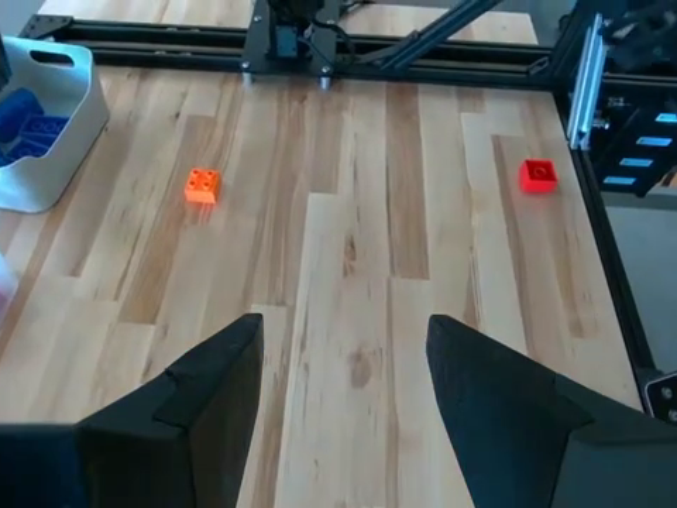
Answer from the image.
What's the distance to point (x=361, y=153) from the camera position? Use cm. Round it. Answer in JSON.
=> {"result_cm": 55}
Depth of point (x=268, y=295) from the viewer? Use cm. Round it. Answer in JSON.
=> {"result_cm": 45}
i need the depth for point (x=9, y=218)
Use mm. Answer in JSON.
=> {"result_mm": 476}
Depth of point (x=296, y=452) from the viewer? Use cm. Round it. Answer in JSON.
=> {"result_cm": 37}
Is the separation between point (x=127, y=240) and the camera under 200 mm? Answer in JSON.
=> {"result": false}
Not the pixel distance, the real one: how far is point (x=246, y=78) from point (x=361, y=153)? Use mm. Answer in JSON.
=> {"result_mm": 196}
